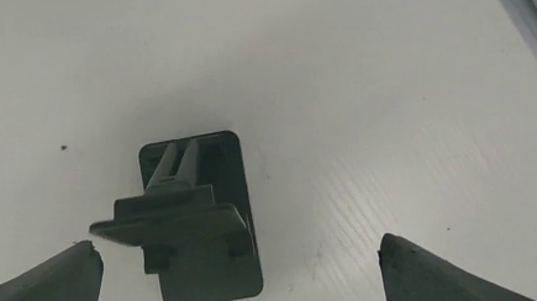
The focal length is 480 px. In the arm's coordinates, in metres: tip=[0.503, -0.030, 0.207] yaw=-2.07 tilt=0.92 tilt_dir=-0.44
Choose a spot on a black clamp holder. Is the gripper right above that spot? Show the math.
Black clamp holder: at (189, 221)
Going straight down, the gripper lands at: (265, 226)
Error right in the image ≈ -0.031 m
Error up in the image ≈ 0.007 m
Image right, in the arm's axes = (cos(yaw), sin(yaw)) = (cos(-2.07), sin(-2.07)) = (-0.479, -0.878)
Image up, in the arm's axes = (-sin(yaw), cos(yaw)) = (0.878, -0.479)
Move = error right × image right + error up × image up = -0.031 × (-0.479, -0.878) + 0.007 × (0.878, -0.479) = (0.021, 0.024) m
New position = tip + move = (0.503, -0.030) + (0.021, 0.024) = (0.524, -0.006) m
Length of the move = √(0.021² + 0.024²) = 0.032 m
Lined up (within 0.02 m)? 0.032 ≥ 0.02, so no
